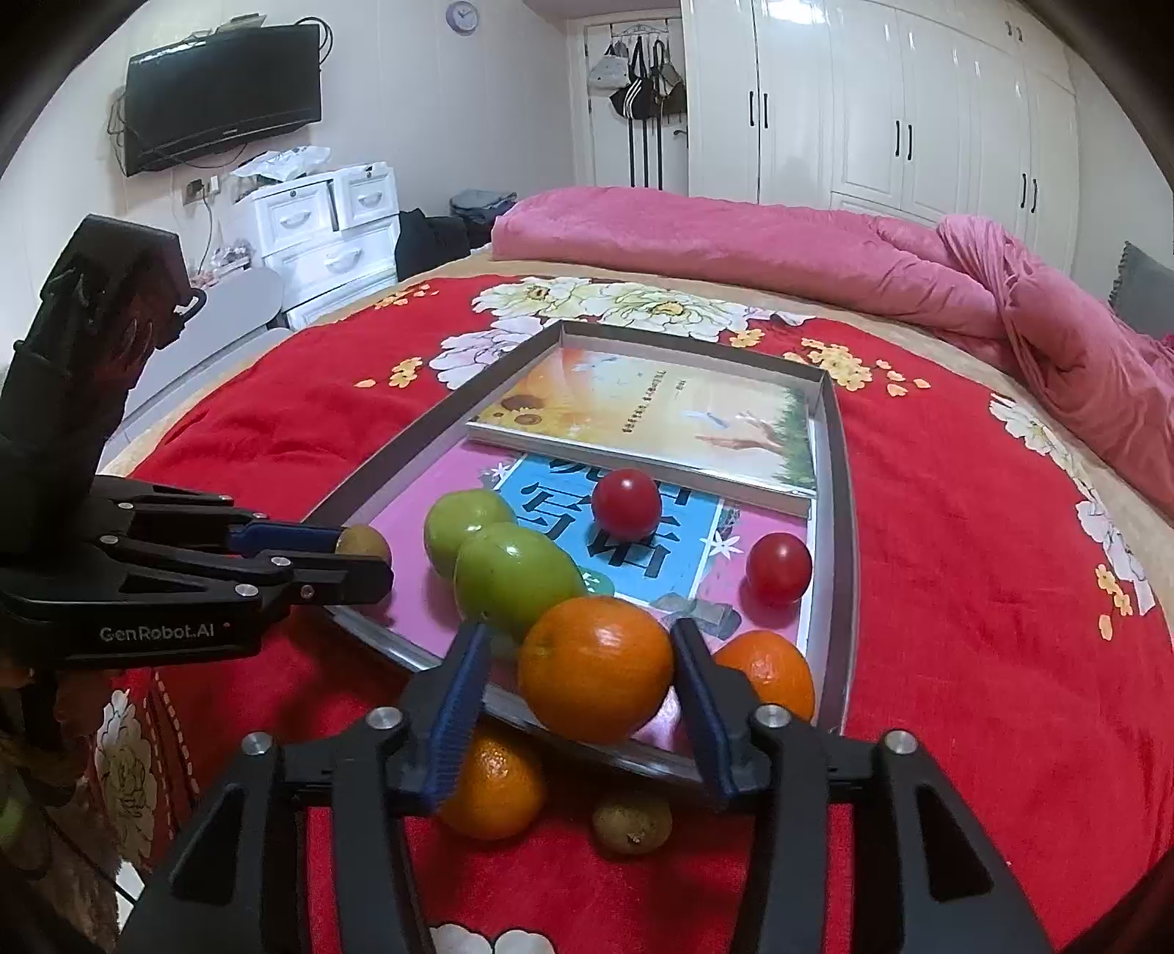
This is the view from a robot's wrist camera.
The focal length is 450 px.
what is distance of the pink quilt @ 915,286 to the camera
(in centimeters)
46.7 centimeters
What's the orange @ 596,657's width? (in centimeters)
3.7 centimeters
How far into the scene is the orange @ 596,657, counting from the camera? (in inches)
3.9 inches
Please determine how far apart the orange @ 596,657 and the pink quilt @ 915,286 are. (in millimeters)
717 millimeters
